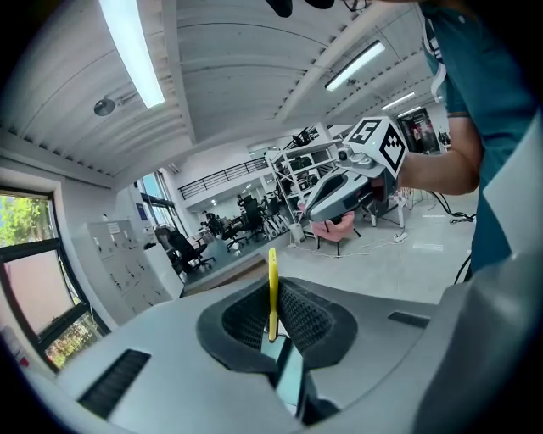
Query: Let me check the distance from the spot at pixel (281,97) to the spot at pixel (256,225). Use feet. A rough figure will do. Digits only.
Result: 14
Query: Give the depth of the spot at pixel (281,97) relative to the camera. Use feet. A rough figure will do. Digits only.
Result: 9
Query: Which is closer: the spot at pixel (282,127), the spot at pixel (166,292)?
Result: spot at pixel (166,292)
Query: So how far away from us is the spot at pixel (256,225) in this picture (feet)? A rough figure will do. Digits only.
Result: 15
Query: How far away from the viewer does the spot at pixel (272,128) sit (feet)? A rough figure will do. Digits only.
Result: 12
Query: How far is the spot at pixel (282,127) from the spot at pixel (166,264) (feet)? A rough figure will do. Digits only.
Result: 18
